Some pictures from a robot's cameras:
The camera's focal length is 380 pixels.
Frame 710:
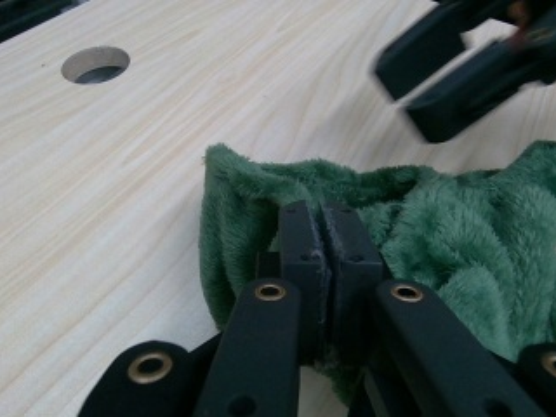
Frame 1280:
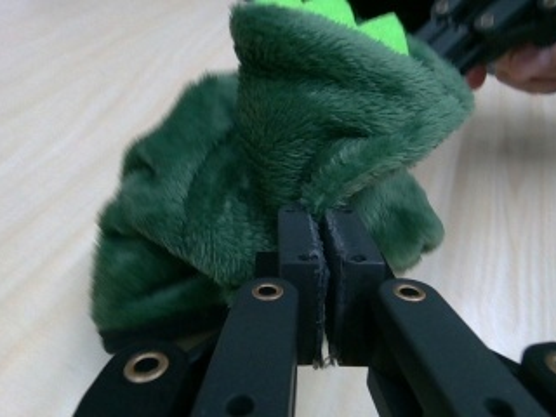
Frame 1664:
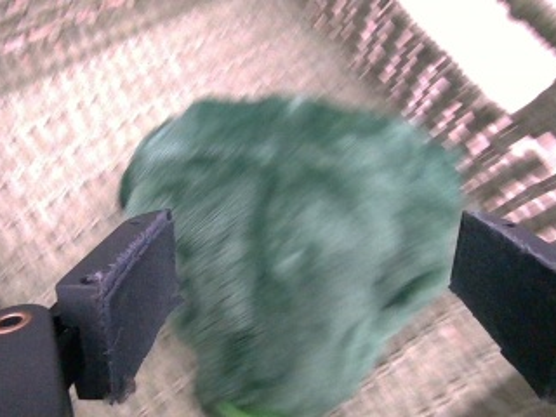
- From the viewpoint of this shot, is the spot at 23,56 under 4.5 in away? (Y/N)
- N
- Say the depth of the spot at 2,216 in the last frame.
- 8.5 in
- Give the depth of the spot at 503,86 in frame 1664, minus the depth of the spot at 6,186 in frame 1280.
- 1.3 in
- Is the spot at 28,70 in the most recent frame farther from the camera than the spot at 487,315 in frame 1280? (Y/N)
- Y
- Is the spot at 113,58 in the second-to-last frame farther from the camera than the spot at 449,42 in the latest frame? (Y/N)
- Y
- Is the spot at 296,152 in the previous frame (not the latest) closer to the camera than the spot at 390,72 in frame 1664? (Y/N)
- Y
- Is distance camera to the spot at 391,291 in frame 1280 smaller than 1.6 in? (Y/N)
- N
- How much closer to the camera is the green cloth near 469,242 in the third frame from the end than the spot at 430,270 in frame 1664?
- 1.6 in
